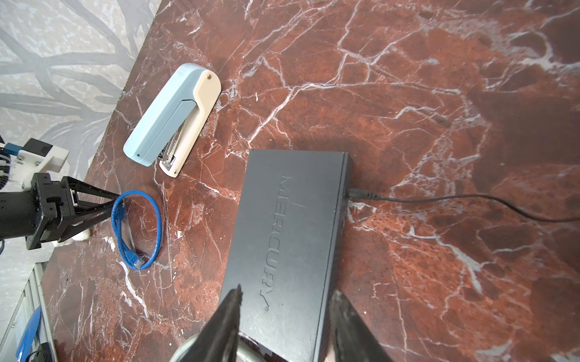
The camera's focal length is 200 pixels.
(1) What move, in cm along the camera axes (x right, y down, z forward), would bring the gripper's fingertips exactly to the thin black power lead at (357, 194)?
Solution: (6.1, -4.2, 7.1)
(2) where's the stapler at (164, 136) relative to the fingertips? xyz in cm, axes x right, y down, z forward
Solution: (-15.5, -10.8, 17.5)
